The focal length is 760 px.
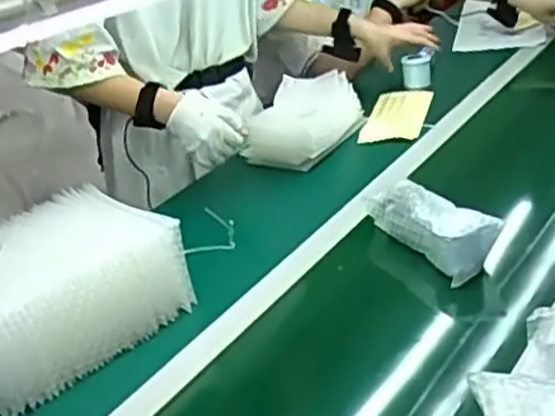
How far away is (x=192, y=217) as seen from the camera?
1140 mm

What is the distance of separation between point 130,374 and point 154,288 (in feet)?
0.36

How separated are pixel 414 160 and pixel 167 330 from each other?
0.52 meters

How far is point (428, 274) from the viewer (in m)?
0.99

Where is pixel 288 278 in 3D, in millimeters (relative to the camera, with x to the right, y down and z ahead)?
(16, 97, 1044)

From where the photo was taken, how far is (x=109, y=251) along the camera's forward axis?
884 millimetres

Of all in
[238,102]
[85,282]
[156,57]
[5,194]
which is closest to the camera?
[85,282]

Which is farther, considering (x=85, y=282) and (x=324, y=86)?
(x=324, y=86)

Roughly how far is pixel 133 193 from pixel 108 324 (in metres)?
0.45

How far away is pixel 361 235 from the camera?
1039 millimetres

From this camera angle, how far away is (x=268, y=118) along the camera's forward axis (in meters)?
1.27

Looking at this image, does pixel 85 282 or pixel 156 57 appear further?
pixel 156 57

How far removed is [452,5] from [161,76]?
86.9cm

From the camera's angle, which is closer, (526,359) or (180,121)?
(526,359)

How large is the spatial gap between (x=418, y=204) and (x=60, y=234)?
44.5cm

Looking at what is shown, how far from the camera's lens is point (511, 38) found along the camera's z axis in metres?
1.61

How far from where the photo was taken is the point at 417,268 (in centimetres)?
101.1

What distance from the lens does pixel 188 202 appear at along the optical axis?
114.9 cm

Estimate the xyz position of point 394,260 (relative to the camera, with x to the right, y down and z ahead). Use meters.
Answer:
(0.161, 0.073, 1.044)

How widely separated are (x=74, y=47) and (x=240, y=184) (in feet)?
1.05

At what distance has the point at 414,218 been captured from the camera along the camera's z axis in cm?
96.3

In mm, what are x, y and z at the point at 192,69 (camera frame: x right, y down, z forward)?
(-140, -229, 1274)

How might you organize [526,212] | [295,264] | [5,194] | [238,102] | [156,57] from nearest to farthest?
1. [295,264]
2. [156,57]
3. [238,102]
4. [526,212]
5. [5,194]
